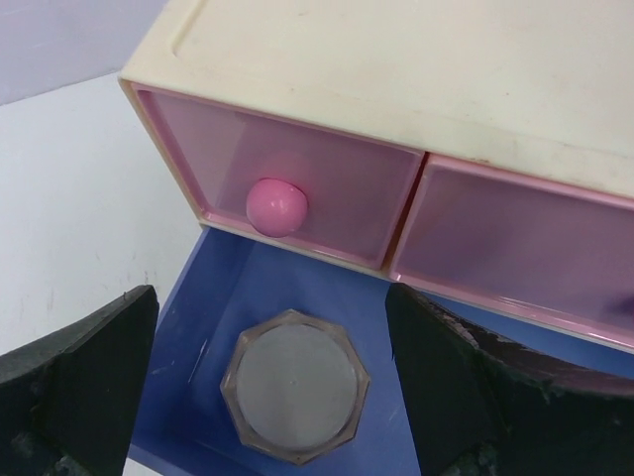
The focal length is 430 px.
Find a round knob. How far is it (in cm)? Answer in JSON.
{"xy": [277, 202], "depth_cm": 12.8}
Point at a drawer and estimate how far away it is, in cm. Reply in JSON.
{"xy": [348, 176], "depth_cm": 11.3}
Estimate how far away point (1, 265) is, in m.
0.362
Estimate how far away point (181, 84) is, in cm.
10.4
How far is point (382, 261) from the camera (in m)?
0.154
